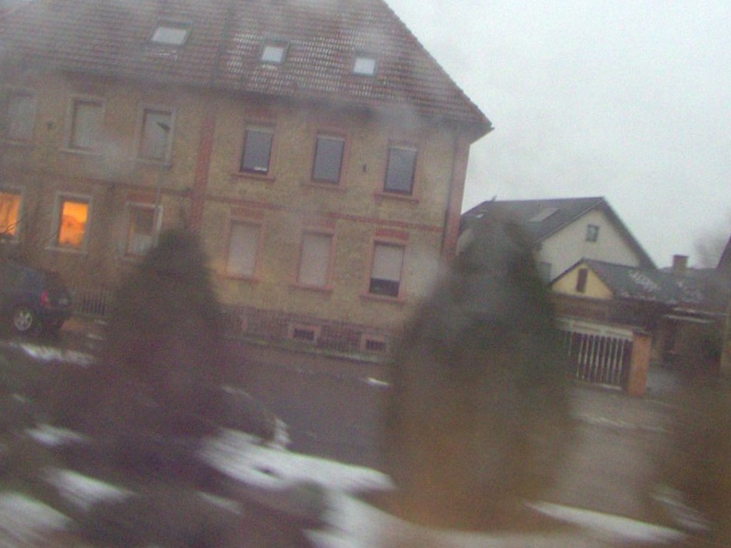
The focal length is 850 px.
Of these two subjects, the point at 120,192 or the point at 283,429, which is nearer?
the point at 283,429

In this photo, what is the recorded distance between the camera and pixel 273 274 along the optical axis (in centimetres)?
2608

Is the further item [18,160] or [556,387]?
[18,160]

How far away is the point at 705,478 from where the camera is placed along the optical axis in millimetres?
5653

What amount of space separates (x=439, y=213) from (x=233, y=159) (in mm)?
6512

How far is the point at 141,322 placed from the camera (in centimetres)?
851

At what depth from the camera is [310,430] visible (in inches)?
452

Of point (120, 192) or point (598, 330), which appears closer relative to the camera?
point (120, 192)

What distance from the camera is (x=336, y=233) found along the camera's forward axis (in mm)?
26098

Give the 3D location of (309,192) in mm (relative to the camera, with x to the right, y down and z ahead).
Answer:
(-1734, -2423, 26099)

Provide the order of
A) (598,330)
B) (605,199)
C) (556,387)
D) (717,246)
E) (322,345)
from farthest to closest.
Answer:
(605,199)
(598,330)
(322,345)
(717,246)
(556,387)

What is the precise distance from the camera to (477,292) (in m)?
6.86

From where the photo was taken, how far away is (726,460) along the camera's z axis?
532 cm

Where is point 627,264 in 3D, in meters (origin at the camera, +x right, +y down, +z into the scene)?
(13.21, -0.45, 43.96)

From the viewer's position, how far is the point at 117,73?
25814 mm

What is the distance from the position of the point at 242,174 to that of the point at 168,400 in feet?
67.7

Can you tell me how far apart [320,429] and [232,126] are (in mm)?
16278

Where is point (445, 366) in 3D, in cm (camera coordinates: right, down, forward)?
(62, 69, 669)

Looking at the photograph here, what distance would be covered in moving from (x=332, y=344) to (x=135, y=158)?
850 cm

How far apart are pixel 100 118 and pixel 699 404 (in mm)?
23398

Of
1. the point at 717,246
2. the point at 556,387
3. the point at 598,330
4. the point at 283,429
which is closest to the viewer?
the point at 556,387

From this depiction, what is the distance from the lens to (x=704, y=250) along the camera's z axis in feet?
38.5

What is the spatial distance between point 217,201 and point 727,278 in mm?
16993
